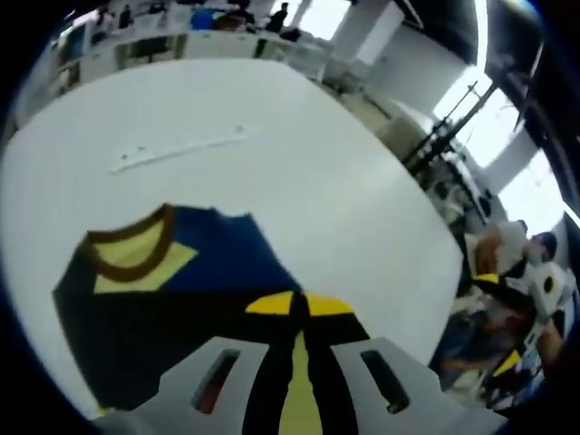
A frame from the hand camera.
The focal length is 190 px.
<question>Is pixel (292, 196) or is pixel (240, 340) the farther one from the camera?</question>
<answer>Pixel (292, 196).</answer>
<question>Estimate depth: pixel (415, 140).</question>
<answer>1640 millimeters.</answer>
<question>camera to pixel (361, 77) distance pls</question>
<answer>2770 millimeters.</answer>
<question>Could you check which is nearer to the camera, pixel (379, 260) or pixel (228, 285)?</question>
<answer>Pixel (228, 285).</answer>
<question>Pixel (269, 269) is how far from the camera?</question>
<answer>218 millimeters.</answer>
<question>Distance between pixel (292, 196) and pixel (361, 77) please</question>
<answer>3684 millimeters.</answer>
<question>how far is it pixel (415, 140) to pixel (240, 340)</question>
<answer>2177 millimeters.</answer>
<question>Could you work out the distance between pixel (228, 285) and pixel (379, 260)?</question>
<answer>244 millimeters.</answer>
